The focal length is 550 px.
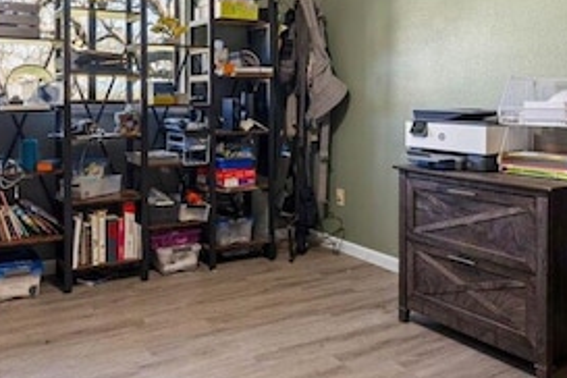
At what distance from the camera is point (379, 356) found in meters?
2.67

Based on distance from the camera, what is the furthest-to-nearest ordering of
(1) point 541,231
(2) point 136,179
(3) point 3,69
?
1. (2) point 136,179
2. (3) point 3,69
3. (1) point 541,231

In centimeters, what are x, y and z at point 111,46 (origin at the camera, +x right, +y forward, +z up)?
(-112, 339, 93)

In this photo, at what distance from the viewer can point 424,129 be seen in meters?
2.92

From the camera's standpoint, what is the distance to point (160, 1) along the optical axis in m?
3.67

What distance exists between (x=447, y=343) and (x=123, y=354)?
1492mm

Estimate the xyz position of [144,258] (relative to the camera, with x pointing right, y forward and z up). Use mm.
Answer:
(-885, 3532, -407)

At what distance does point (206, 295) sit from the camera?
332cm

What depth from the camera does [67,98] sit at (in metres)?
3.15

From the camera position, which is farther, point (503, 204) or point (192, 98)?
point (192, 98)

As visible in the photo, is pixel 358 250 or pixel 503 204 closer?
pixel 503 204

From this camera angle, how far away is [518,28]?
2.92m

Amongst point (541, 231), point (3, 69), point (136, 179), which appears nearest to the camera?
point (541, 231)

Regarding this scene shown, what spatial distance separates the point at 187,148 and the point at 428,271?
67.1 inches

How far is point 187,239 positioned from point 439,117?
1.83 meters

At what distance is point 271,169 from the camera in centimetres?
389

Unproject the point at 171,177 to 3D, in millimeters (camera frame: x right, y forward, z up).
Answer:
(-814, 3935, 104)

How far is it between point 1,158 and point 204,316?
5.16ft

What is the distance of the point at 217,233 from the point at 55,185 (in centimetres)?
112

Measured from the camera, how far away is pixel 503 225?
2514mm

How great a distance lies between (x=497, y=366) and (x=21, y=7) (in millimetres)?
3016

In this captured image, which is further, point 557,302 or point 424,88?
point 424,88

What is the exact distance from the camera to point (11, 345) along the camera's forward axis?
263 centimetres
